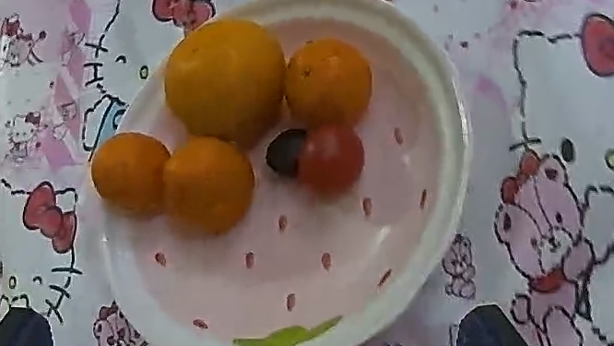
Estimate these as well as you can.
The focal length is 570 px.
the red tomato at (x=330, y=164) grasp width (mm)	29
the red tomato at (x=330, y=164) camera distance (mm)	252
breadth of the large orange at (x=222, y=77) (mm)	59
